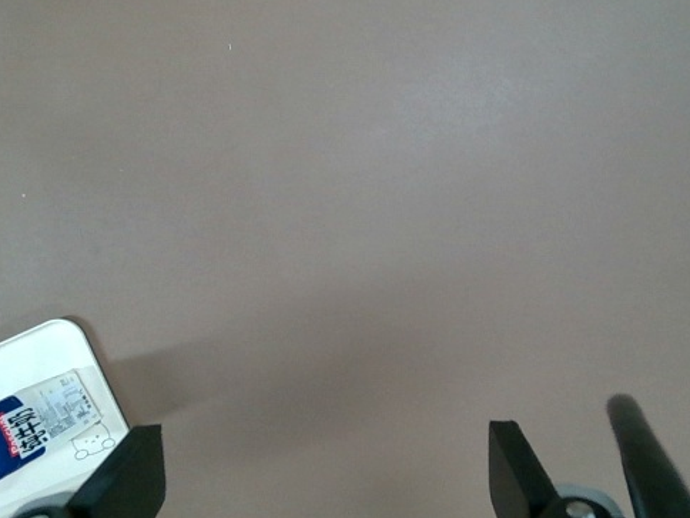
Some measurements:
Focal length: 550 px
Q: I want to know how far the spot at pixel <513, 343> is from the camera.
A: Somewhere near 66.7 cm.
Q: So how far away from us is the spot at pixel <499, 32> in this picture?
A: Roughly 61.9 cm.
Q: 40 cm — is the spot at pixel <522, 206> closer than that to the camera? Yes or no?
A: no
Q: Camera-to-spot at pixel <479, 174> range?
A: The depth is 64.4 cm.
